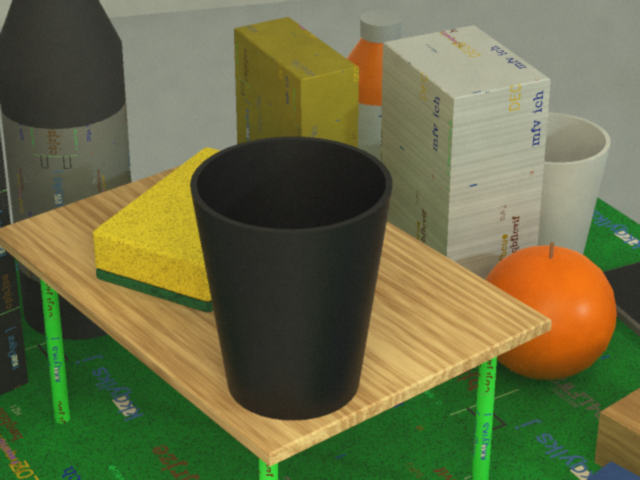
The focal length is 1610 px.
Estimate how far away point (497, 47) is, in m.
1.013
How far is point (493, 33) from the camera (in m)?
3.719
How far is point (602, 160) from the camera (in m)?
1.059
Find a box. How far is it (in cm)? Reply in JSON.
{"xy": [464, 144], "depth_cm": 96.8}
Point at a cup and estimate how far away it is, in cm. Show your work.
Location: (292, 277)
Edge pixels: (252, 412), (299, 137)
Size in pixels = sqrt((299 - 252)^2 + (412 - 137)^2) = 279 px
Physical size ≈ 13.1 cm
Depth = focal length * physical size / size in pixels = 1610 * 13.1 / 279 = 75.6 cm
